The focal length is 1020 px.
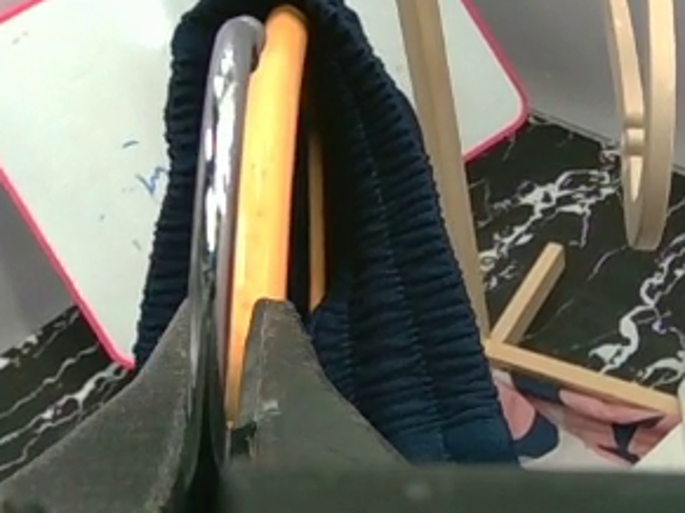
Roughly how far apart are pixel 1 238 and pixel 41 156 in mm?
131

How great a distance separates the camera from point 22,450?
78.8 centimetres

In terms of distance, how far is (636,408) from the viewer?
658mm

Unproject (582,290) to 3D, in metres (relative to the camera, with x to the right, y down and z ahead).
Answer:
(0.185, 0.025, 0.802)

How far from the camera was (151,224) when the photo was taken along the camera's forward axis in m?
0.811

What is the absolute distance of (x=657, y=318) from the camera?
76.7 cm

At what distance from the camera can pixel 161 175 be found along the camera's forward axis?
0.814 meters

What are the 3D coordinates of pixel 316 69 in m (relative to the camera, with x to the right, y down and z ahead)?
(-0.006, -0.041, 0.222)

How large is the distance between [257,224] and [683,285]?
673 mm

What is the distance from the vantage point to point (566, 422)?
2.258ft

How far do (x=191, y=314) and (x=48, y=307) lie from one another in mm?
817

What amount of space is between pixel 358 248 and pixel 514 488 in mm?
186

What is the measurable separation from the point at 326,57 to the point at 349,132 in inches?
0.68

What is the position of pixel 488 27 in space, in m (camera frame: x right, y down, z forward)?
(0.141, -0.225, 0.993)

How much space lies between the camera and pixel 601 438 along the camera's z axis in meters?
0.677

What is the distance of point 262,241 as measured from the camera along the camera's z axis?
169 millimetres

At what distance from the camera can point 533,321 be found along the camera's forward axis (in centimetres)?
78.6
